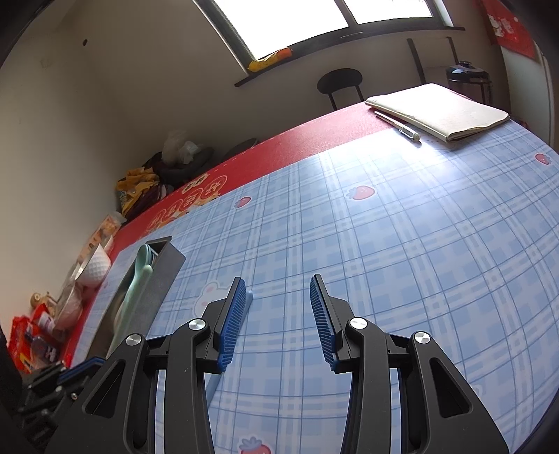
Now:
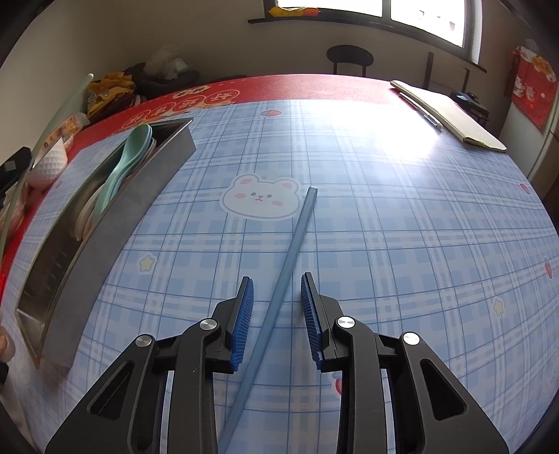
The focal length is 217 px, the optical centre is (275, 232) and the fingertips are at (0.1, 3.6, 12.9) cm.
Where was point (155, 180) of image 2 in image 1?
[154, 295]
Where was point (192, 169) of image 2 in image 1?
[181, 279]
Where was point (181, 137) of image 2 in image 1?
[166, 254]
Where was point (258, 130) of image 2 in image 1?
[227, 228]
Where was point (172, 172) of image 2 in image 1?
[167, 285]
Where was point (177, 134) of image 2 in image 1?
[162, 254]
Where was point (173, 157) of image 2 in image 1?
[164, 273]
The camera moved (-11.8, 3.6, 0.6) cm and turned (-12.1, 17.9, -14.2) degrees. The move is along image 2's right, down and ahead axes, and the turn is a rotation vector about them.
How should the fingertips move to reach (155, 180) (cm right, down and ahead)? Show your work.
Same point in image 1: (154, 295)
Lens distortion: too large to triangulate
Depth ≈ 18.1 cm
Right of the camera ≈ -11.5 cm
Down from the camera ≈ -5.0 cm
From the fingertips = (right, down, depth) - fingertips = (-11.5, -5.0, 18.1) - (0.1, 3.6, 12.9) = (-11.6, -8.6, 5.2) cm
Would closing now pinch that exact spot? no
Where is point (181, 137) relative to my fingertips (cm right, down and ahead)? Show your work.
Same point in image 1: (166, 254)
Lens distortion: large, but it mostly cancels out here
Corrected for the turn = (166, 254) rotated by (12.1, -17.9, 14.2) degrees = (62, 163)
Parallax in x = 62 - 181 = -119 px
Pixels from centre = 62 - 275 = -213 px
Depth = (focal length × move right - pixels from centre × move ahead) / parallax = (217 × (-11.8) - (-213) × 0.6) / (-119) = (-2560.6 - (-127.8)) / (-119) = -2432.8 / (-119) = 20.4 cm
Right of the camera ≈ -10.3 cm
Down from the camera ≈ -10.4 cm
From the fingertips = (right, down, depth) - fingertips = (-10.3, -10.4, 20.4) - (0.1, 3.6, 12.9) = (-10.4, -14.0, 7.5) cm
Would closing now pinch that exact spot? no
